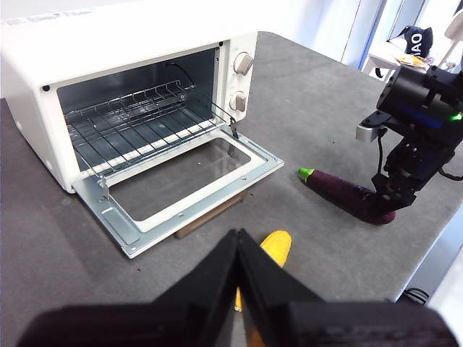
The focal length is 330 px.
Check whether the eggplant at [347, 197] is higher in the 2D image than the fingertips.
Yes.

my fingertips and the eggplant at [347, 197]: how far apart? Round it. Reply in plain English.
It measures 0.45 metres.

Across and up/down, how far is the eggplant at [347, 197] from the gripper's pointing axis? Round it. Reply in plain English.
The gripper should go 0.18 metres right and 0.15 metres down.

